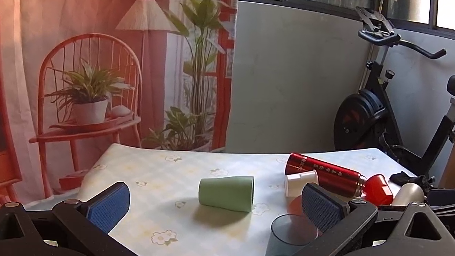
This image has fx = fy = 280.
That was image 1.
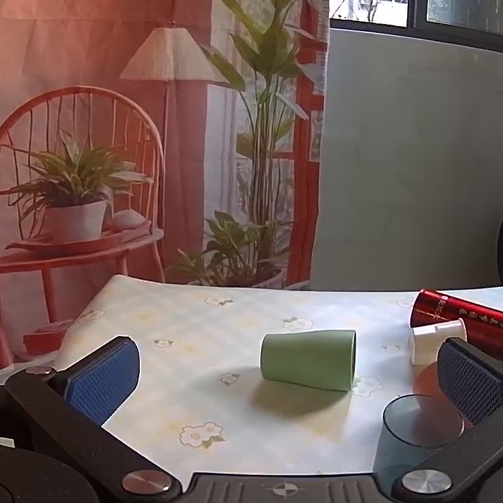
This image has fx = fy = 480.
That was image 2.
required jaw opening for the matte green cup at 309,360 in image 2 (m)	0.064
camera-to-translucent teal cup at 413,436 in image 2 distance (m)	0.335
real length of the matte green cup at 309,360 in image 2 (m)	0.107
